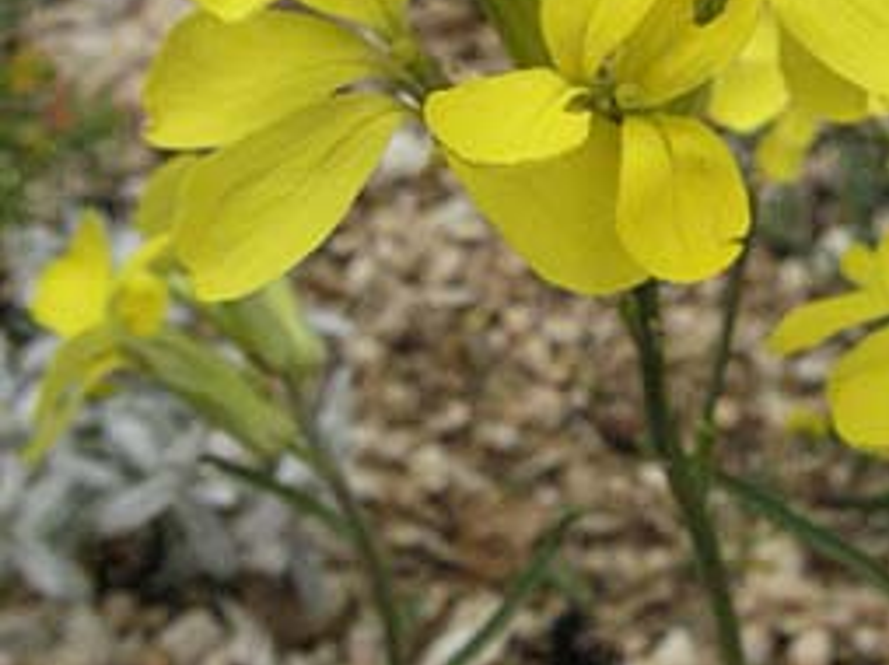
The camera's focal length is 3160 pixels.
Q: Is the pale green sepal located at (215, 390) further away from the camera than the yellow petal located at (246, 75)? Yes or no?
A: yes
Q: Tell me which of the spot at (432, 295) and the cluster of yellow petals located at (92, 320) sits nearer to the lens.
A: The closer one is the cluster of yellow petals located at (92, 320).
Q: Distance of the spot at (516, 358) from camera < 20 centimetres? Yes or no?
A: no
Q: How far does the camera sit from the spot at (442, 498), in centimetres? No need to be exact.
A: Roughly 24 centimetres.
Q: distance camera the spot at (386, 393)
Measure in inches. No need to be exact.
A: I'd estimate 10 inches.
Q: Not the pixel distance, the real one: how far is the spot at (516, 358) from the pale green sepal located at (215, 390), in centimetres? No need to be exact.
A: About 9 centimetres.
